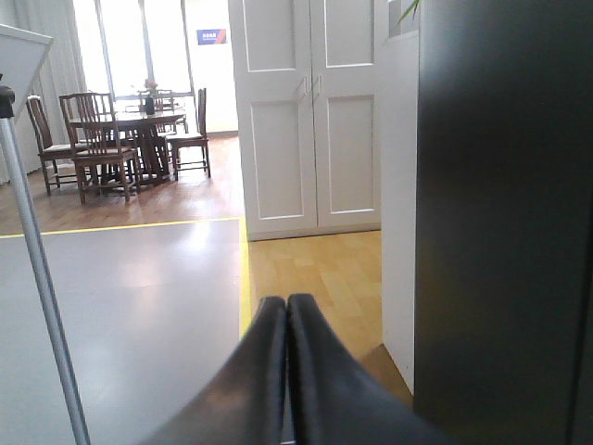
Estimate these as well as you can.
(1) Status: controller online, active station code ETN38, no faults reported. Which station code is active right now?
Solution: The active station code is ETN38.
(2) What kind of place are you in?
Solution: I'm indoors, in a room with a dining area at the back.
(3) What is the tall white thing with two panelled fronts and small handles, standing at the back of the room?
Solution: A white cupboard
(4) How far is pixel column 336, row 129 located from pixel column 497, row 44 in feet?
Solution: ~6.8 ft.
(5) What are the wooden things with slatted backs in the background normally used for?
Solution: They are normally used for sitting on.
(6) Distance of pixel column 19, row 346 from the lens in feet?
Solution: ~6.4 ft.
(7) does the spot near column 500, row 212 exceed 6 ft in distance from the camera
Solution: No.
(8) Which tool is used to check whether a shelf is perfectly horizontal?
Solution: A spirit level
